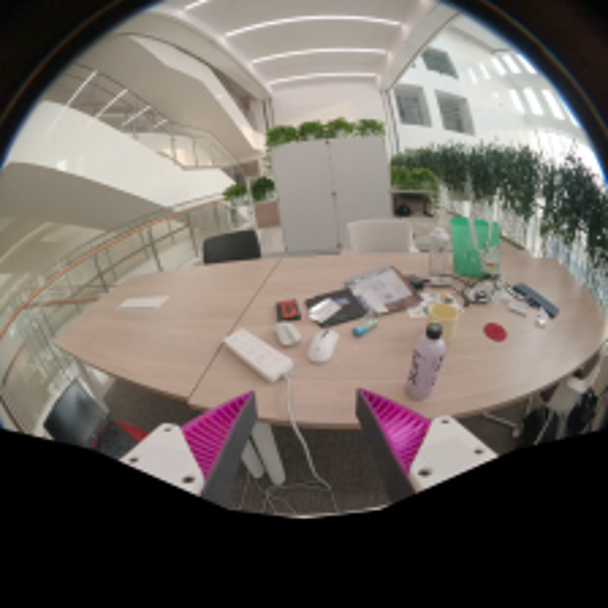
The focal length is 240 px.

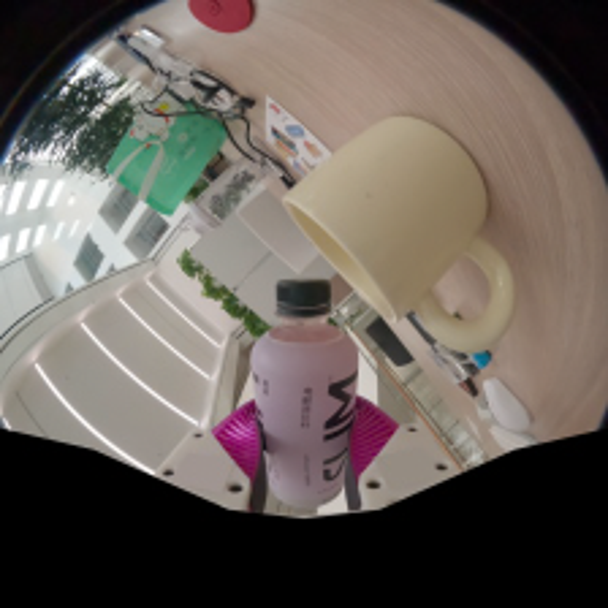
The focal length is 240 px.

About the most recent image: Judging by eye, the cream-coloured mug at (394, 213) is 3.2 inches from the camera.
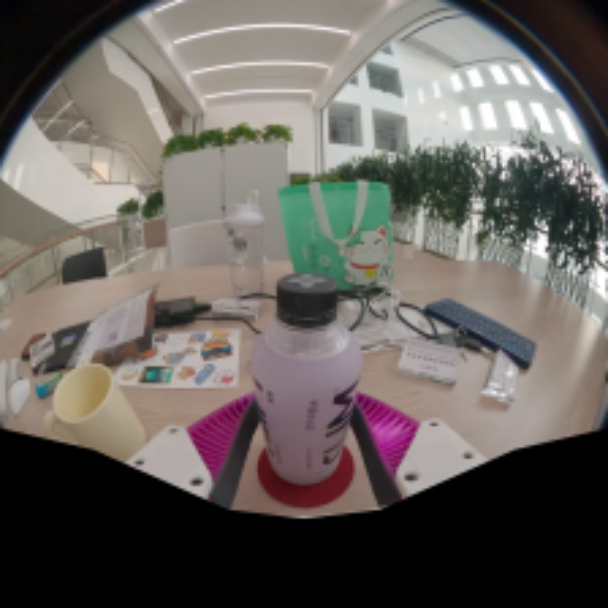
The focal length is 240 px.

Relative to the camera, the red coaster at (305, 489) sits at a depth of 6.0 inches.
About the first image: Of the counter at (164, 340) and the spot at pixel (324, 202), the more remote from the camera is the spot at pixel (324, 202).
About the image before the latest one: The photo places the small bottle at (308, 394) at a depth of 3.7 inches.
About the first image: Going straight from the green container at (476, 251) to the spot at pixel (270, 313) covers 36.1 inches.
